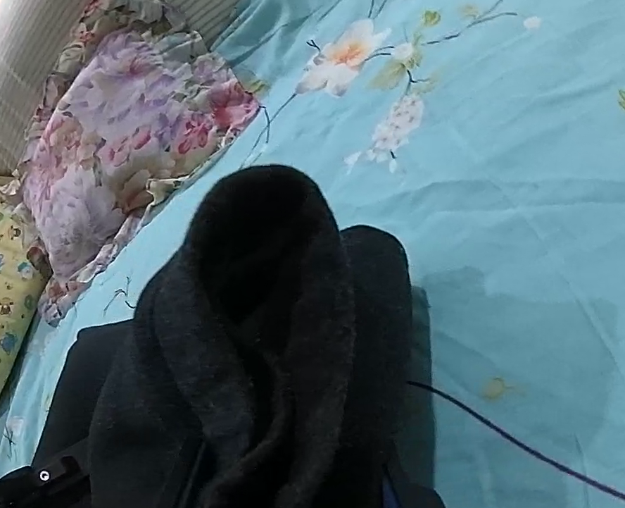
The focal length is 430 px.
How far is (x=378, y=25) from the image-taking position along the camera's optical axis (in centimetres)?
35.6

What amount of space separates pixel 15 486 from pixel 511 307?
223mm

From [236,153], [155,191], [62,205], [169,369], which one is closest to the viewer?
[169,369]

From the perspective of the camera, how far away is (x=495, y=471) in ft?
0.323

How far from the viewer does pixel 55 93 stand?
511 mm

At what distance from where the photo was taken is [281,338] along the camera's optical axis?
0.113m

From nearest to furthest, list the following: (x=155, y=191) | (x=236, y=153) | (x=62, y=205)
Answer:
(x=236, y=153) < (x=155, y=191) < (x=62, y=205)

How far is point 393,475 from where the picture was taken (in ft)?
0.300

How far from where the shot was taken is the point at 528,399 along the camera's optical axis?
0.342 ft

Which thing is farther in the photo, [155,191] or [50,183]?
[50,183]

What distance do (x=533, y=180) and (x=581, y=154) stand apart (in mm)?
22

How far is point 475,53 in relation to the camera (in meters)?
0.227

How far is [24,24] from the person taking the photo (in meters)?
0.441

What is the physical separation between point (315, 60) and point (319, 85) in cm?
5.4

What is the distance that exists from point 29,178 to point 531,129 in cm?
66.9

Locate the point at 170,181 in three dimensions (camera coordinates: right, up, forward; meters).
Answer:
(-0.153, 0.084, 0.455)

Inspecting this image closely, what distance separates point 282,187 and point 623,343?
4.00 inches

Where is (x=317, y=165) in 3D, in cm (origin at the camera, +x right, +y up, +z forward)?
(0.4, 6.1, 29.0)

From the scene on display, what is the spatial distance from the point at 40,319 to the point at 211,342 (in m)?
0.656

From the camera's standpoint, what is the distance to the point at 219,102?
0.459 meters

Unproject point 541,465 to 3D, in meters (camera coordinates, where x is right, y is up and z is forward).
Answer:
(0.060, -0.051, 0.090)

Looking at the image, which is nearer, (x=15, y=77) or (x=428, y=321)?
(x=428, y=321)

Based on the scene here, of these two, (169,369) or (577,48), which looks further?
(577,48)
